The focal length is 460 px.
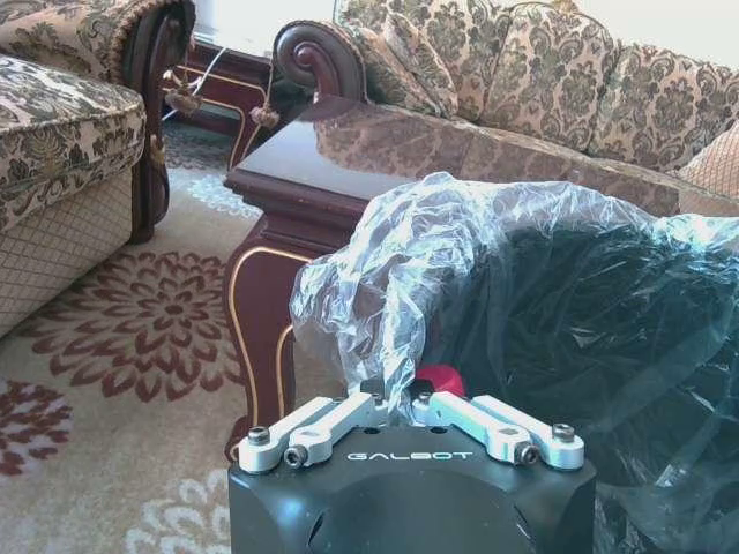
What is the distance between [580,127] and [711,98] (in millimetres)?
584

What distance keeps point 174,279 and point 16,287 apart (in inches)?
15.54

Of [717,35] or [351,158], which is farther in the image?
[717,35]

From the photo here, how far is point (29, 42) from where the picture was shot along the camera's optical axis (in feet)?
2.98

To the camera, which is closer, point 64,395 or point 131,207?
point 64,395

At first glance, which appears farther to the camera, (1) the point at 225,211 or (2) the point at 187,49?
(1) the point at 225,211

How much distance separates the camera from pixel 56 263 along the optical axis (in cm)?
89.5

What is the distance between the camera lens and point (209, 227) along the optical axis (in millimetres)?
1473

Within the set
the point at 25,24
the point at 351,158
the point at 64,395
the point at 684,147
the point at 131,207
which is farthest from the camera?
the point at 684,147

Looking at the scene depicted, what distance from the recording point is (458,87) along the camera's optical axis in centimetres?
202.5

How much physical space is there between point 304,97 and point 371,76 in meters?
0.25

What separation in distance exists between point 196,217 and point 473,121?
4.335 ft

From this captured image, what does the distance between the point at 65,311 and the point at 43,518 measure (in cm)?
48.9

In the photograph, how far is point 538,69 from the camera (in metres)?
2.03

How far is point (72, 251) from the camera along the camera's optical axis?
3.090 feet

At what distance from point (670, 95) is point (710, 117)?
221 mm

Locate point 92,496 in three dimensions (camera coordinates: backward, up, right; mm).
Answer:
(-652, -308, -403)

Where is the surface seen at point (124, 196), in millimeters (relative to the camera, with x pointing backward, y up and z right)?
(-1101, 213, -603)

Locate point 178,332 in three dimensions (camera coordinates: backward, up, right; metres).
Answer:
(-1.002, -0.108, -0.427)

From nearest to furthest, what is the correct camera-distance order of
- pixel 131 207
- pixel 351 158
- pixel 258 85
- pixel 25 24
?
pixel 351 158, pixel 25 24, pixel 131 207, pixel 258 85

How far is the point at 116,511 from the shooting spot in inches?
25.26

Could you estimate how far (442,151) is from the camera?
0.88 m

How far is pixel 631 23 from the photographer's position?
219.1 cm
